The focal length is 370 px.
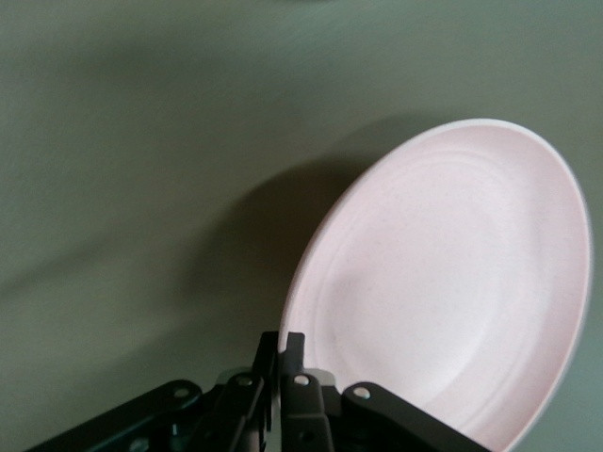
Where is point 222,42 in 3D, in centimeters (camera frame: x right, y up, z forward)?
(-3.6, 8.2, 15.8)

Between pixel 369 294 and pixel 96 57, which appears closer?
pixel 96 57

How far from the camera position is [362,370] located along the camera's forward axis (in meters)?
0.186

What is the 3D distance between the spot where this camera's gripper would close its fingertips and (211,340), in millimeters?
48

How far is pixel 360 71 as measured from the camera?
0.626ft

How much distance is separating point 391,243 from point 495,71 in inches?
5.84

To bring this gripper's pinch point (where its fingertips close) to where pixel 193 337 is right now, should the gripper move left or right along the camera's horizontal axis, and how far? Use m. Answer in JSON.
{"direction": "left", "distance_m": 0.047}

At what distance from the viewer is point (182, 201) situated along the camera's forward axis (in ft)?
0.551

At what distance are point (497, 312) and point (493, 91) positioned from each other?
141 millimetres

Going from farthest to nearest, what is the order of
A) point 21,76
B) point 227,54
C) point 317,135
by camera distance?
point 317,135, point 227,54, point 21,76

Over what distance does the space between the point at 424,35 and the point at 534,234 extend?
12.6cm

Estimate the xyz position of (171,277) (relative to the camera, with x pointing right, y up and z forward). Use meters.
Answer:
(-0.064, -0.023, 0.175)

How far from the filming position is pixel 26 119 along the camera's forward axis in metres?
0.135

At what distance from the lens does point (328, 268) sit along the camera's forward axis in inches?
6.33

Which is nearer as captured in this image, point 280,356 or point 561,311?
point 280,356

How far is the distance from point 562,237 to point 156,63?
0.715 ft

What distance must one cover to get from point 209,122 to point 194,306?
90mm

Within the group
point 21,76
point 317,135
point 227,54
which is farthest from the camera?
point 317,135

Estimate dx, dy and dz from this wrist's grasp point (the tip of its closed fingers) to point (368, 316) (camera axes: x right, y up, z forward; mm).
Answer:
(42, 19, 16)

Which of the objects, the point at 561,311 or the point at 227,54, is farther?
the point at 561,311

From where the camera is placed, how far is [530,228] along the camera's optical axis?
196mm

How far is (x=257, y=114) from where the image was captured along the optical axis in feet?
0.568

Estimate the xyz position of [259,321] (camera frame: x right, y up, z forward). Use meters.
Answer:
(-0.025, -0.051, 0.203)

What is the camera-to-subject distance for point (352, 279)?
0.169 meters

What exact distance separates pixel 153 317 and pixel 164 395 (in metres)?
0.074

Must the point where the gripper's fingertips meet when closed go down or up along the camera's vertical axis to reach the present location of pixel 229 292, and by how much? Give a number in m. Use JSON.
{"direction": "up", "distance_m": 0.030}

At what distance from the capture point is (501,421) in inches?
8.24
